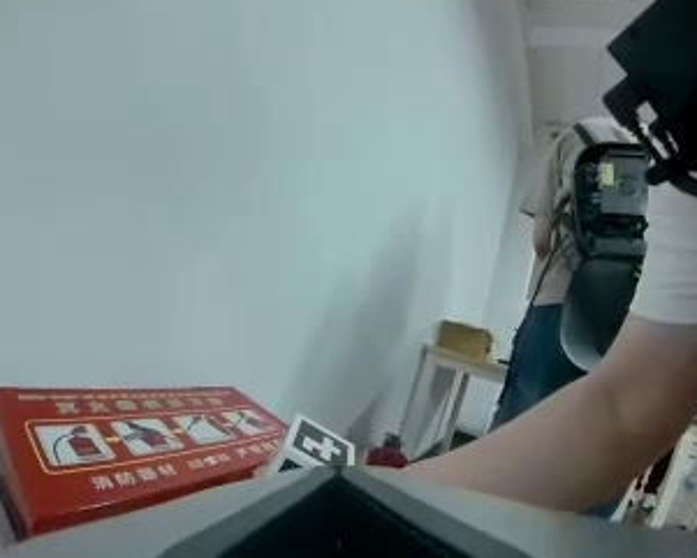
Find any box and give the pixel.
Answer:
(x=133, y=443)
